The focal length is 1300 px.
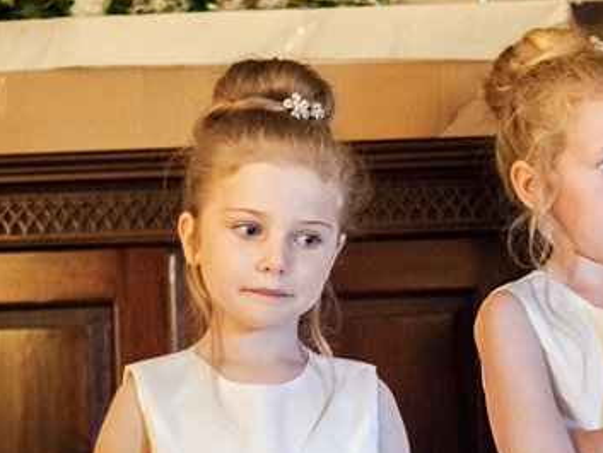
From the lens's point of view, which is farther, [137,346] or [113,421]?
[137,346]

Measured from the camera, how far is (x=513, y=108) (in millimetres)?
1650

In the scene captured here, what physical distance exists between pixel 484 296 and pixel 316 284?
16.7 inches

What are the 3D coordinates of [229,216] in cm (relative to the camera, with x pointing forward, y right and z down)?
(142, -8, -1)

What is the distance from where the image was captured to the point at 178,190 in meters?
1.81

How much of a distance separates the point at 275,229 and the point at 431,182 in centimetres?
44

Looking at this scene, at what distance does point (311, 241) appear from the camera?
143 centimetres

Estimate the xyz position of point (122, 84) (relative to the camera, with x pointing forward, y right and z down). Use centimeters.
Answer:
(182, -25, -19)

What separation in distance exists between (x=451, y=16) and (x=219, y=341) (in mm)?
611

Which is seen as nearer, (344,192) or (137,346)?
(344,192)

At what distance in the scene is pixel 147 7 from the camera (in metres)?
1.97

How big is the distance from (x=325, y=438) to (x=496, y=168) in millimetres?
523

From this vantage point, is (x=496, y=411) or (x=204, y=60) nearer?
(x=496, y=411)

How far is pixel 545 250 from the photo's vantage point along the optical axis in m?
1.70

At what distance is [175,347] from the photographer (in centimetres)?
179

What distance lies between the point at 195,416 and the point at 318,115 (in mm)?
375

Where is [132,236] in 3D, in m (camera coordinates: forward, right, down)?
(1.80, -0.23, 0.01)

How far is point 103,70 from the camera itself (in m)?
1.82

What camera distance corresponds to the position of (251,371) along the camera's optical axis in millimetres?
1470

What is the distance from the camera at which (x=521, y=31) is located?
1.82 meters

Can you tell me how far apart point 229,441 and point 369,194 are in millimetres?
445
